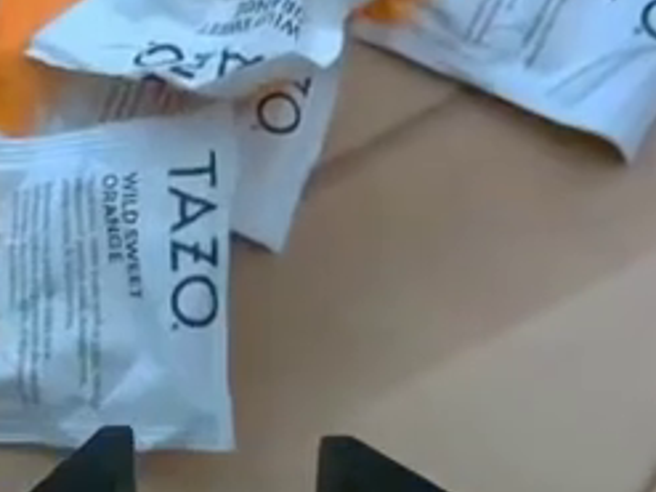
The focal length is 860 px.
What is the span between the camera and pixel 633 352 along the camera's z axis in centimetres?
18.6

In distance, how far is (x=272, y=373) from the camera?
0.176m

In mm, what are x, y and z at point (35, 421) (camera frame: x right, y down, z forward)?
(-58, 35, 161)

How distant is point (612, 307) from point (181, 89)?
98 mm

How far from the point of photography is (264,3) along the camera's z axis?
171 mm

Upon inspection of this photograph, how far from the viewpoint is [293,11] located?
0.562 feet

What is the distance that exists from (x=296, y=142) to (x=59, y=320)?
63 mm

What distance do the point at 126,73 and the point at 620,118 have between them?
10.4cm

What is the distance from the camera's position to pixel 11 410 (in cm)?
16.2

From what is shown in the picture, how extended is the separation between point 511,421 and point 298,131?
7.4 centimetres

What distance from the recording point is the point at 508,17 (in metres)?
0.202

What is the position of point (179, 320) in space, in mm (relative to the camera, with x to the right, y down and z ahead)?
(-29, 14, 165)

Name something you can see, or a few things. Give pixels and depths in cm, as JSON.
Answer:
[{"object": "white-and-orange tea sachet", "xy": [54, 285], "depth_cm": 16.7}]

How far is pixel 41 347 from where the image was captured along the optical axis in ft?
0.538

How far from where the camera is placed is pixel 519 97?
198 mm
